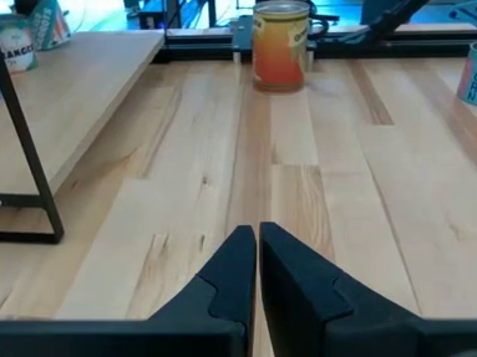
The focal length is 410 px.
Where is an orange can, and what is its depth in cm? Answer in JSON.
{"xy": [280, 19], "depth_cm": 45.8}
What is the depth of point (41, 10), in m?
0.52
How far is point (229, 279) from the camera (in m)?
0.07
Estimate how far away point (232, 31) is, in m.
0.65
